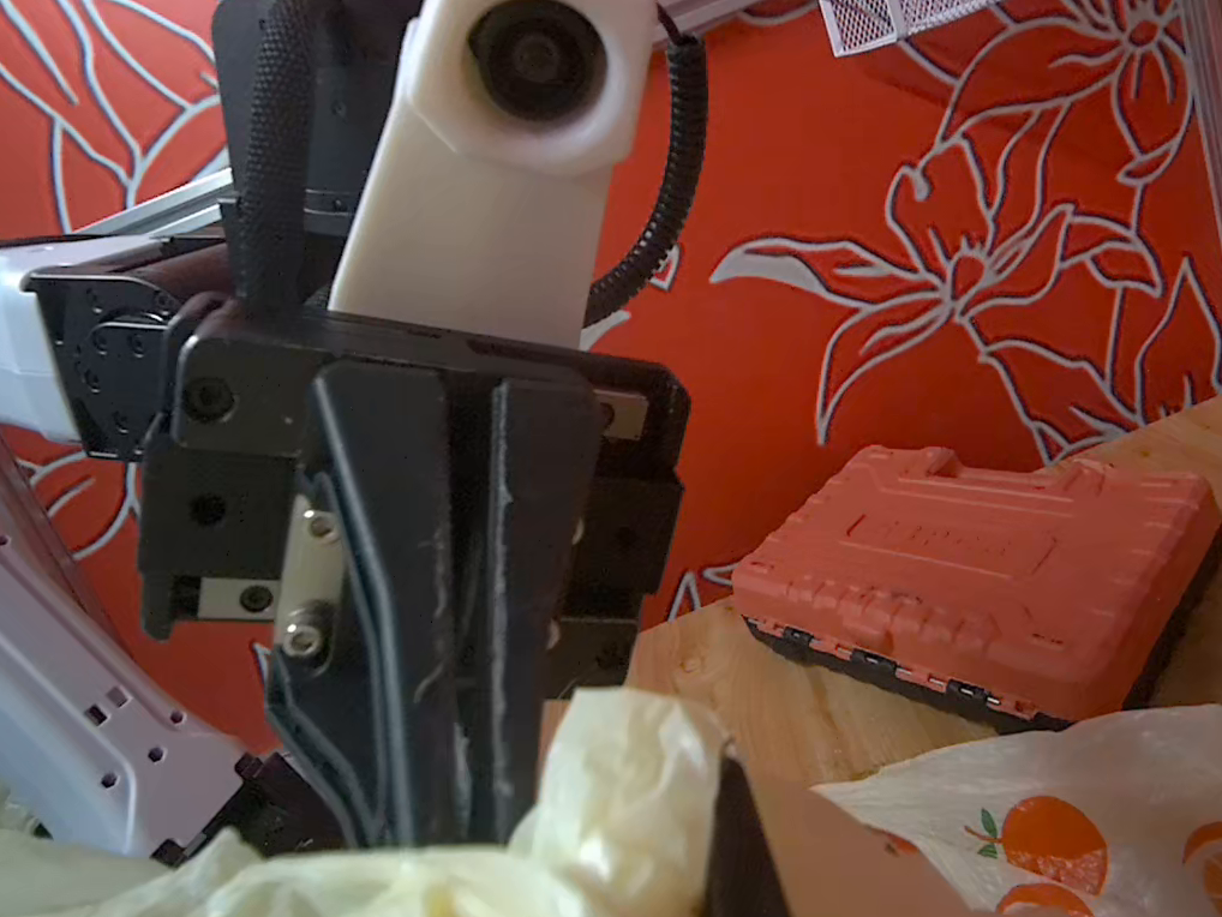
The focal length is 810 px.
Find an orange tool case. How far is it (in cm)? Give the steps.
Position in the image: (1001, 594)
Opposite edges: (736, 569), (1189, 603)
Size in the image = sqrt((1189 - 736)^2 + (603 - 569)^2) = 454 px
Physical size: about 28.2 cm
Distance = focal length * physical size / size in the image = 810 * 28.2 / 454 = 50.3 cm
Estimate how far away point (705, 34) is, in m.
0.629
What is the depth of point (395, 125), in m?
0.143
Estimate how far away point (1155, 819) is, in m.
0.329
